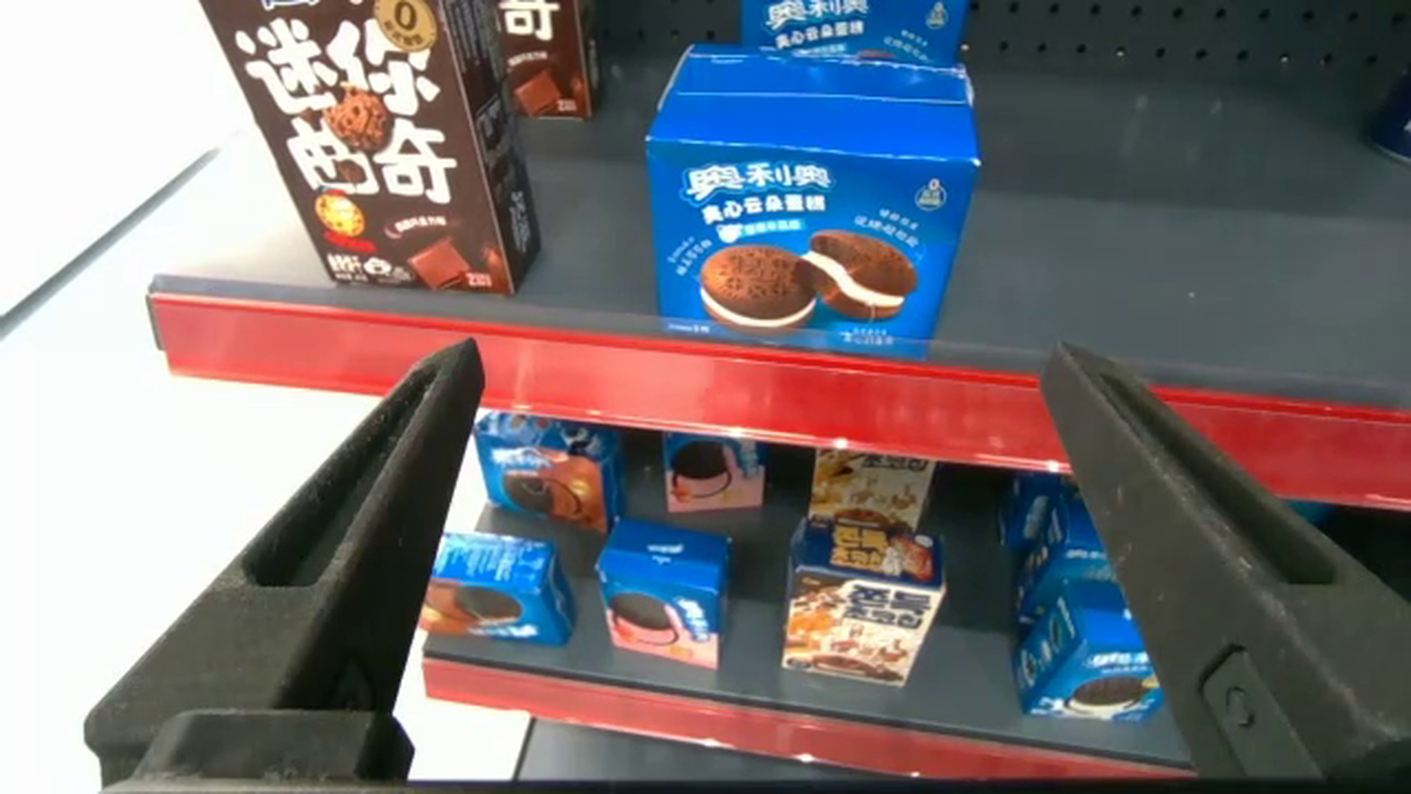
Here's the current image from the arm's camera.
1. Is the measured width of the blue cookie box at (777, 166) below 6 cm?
No
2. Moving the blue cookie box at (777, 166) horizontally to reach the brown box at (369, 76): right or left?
left
